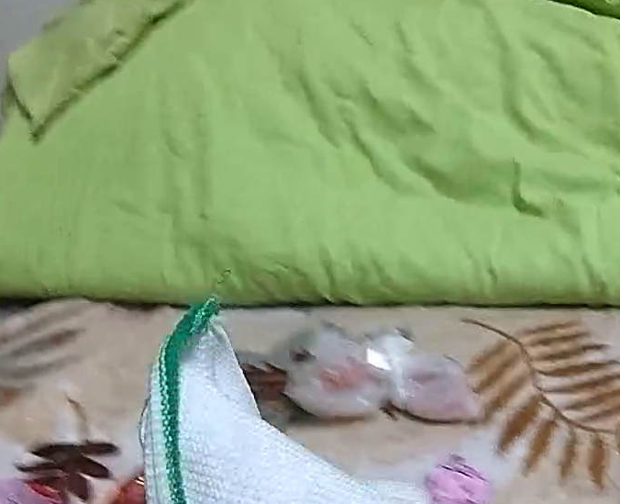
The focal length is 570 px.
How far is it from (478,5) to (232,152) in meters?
0.29

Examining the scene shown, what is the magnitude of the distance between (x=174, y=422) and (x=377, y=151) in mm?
397

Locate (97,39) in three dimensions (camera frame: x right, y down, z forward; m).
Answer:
(-0.223, -0.241, 0.549)

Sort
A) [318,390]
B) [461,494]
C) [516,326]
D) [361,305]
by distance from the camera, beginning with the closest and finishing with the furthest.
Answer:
[461,494] → [318,390] → [516,326] → [361,305]

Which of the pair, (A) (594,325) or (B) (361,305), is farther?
(B) (361,305)

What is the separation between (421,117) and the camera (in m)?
0.46

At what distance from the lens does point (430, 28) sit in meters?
0.51

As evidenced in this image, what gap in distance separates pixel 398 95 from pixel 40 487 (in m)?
0.40

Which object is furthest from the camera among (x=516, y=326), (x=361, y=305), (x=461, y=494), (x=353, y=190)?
(x=353, y=190)

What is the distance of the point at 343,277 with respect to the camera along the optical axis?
0.40 metres

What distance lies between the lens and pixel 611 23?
480mm

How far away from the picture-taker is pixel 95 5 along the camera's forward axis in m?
0.61

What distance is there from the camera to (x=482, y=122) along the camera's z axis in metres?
0.45

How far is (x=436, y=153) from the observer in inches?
17.61

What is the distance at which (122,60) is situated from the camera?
1.807 feet

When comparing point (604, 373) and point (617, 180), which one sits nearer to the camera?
point (604, 373)

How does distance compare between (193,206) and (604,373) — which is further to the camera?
(193,206)

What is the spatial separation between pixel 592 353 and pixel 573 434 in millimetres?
80

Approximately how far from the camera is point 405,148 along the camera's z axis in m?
0.46

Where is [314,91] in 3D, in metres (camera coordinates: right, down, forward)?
(0.002, -0.146, 0.493)

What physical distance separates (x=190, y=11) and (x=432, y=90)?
27.5 cm

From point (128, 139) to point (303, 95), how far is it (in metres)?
0.16

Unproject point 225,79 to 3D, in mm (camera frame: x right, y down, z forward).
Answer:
(-78, -163, 504)
